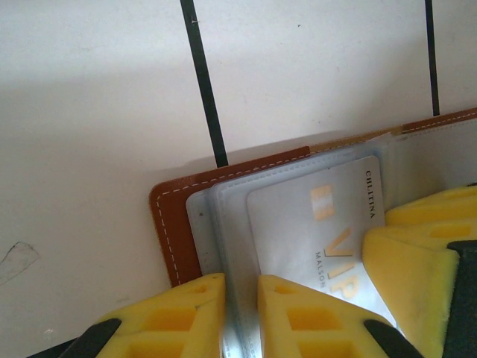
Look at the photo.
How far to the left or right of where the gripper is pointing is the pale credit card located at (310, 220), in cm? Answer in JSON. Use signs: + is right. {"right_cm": 2.3}
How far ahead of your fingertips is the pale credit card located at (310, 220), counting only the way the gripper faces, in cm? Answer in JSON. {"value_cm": 1.3}
